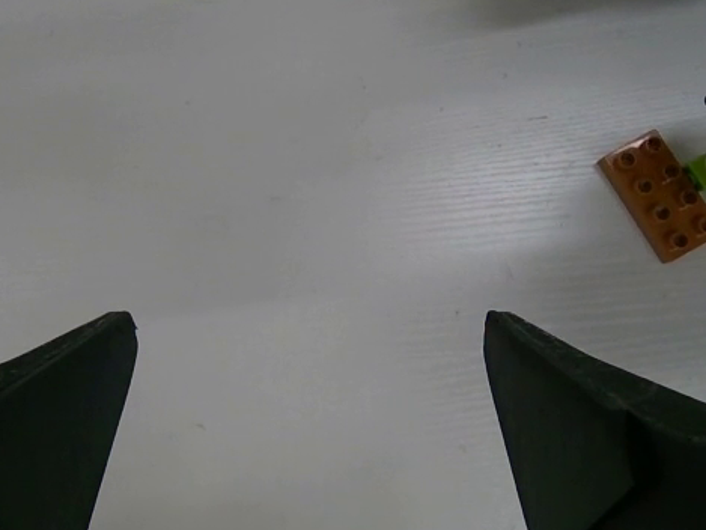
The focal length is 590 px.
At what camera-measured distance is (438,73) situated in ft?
1.08

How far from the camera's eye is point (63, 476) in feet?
0.36

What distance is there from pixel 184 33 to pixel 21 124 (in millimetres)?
109

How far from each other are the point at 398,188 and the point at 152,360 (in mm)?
162

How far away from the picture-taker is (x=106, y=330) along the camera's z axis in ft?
0.44

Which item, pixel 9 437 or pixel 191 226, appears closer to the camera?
pixel 9 437

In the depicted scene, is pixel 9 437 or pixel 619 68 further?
pixel 619 68

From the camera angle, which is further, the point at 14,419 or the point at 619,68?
the point at 619,68

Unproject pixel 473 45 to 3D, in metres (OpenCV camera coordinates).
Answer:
(0.067, -0.122, 0.330)

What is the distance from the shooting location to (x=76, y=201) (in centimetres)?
32.7

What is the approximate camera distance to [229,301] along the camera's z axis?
31.7 centimetres

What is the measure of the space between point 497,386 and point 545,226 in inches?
7.53

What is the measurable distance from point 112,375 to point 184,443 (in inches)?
7.42

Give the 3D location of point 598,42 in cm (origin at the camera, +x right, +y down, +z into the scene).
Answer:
(13.5, -12.3, 32.8)

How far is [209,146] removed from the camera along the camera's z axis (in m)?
0.33

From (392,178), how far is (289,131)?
0.06 metres

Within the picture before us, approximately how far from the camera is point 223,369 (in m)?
0.31

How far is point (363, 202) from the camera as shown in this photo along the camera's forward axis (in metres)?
0.32

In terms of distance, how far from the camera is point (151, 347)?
1.034 feet

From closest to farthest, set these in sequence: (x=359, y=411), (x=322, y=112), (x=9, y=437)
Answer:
(x=9, y=437) < (x=359, y=411) < (x=322, y=112)

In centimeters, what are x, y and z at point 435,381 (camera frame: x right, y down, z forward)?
(4.2, 6.0, 30.7)

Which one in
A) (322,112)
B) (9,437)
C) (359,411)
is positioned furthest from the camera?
(322,112)

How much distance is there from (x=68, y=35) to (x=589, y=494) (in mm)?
366
